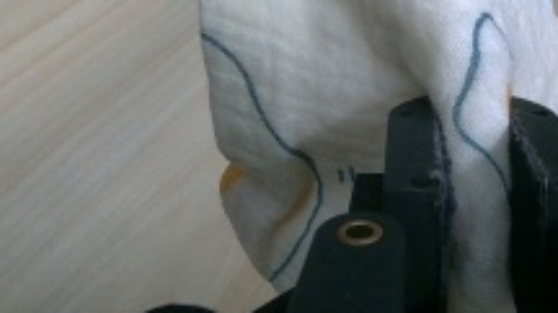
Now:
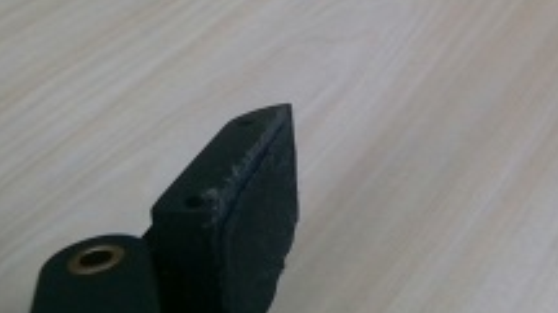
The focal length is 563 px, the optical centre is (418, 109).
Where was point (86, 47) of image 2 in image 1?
[99, 106]
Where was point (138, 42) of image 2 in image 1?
[147, 97]
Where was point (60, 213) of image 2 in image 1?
[99, 266]
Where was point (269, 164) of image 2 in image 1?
on the gripper
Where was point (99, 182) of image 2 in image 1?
[130, 234]
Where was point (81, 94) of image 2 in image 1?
[101, 152]
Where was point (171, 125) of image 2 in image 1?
[189, 175]
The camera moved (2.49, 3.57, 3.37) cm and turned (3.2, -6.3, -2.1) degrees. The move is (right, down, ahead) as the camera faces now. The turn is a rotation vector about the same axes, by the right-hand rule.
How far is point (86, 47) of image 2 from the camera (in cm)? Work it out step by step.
In image 1: (99, 106)
Lens distortion: small
Corrected for the turn = (99, 106) rotated by (-3.2, 6.3, 2.1) degrees = (176, 127)
Parallax in x = 176 - 86 = 90 px
Pixels from centre = 176 - 418 = -242 px
Depth = (focal length * move right - pixels from centre * move ahead) / parallax = (563 * 2.49 - (-242) * 3.37) / 90 = (1401.87 - (-815.54)) / 90 = 2217.41 / 90 = 24.6 cm
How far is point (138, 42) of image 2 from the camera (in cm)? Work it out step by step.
In image 1: (147, 97)
Lens distortion: small
Corrected for the turn = (147, 97) rotated by (-3.2, 6.3, 2.1) degrees = (220, 120)
Parallax in x = 220 - 138 = 82 px
Pixels from centre = 220 - 418 = -198 px
Depth = (focal length * move right - pixels from centre * move ahead) / parallax = (563 * 2.49 - (-198) * 3.37) / 82 = (1401.87 - (-667.26)) / 82 = 2069.13 / 82 = 25.2 cm
